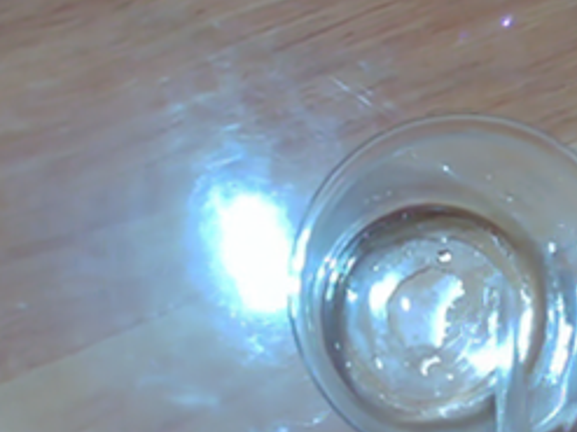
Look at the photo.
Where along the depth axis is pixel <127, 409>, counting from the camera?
13.1 inches
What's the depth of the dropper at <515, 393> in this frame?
12.8 inches
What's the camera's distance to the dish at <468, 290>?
13.0 inches
